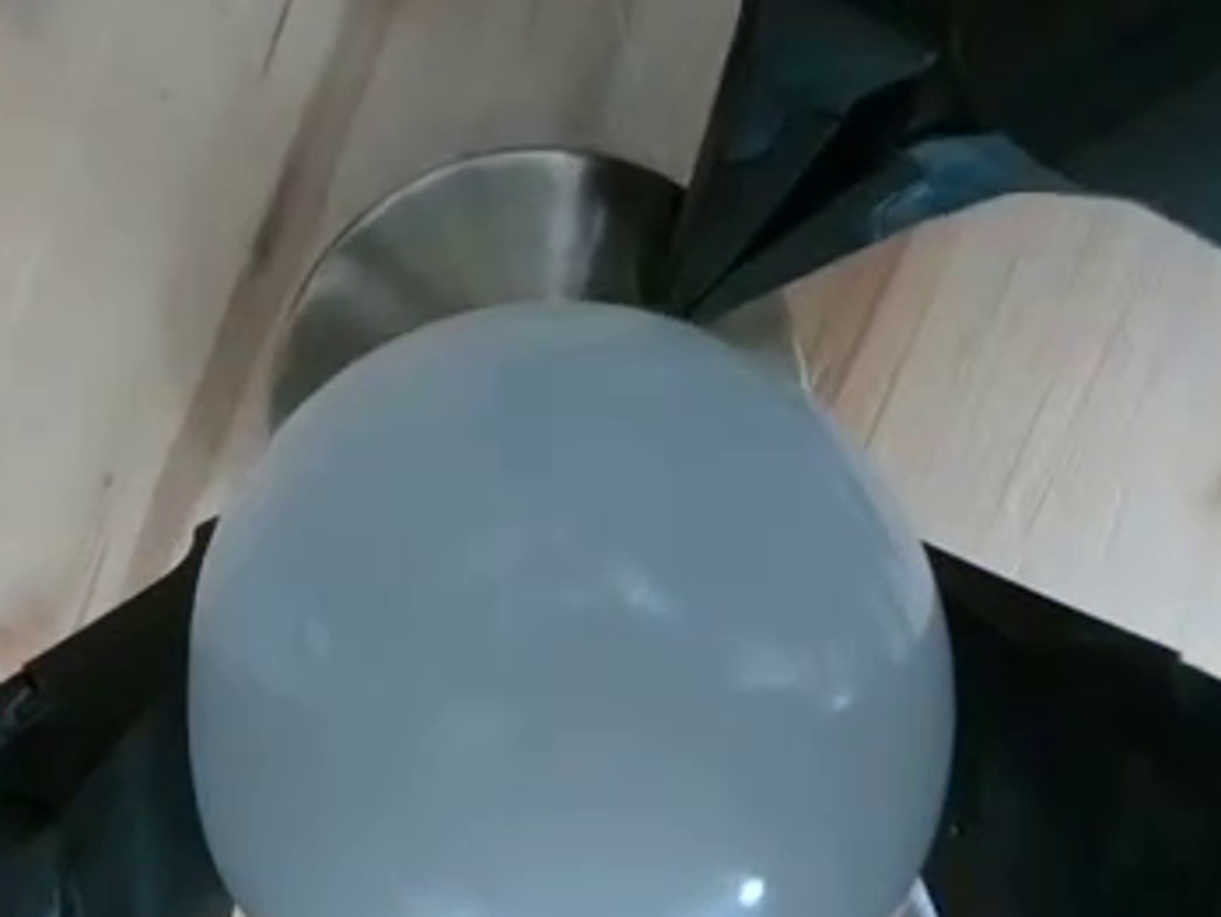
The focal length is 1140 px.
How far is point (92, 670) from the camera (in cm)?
7.5
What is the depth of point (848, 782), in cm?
7.6
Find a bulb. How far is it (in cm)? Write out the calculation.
Pixel: (575, 677)
Opposite edges: (194, 654), (946, 654)
Size in pixels = 946 - 194 = 752 px
True size: about 5.2 cm
Depth = focal length * true size / size in pixels = 1140 * 5.2 / 752 = 7.9 cm
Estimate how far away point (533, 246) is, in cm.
20.9
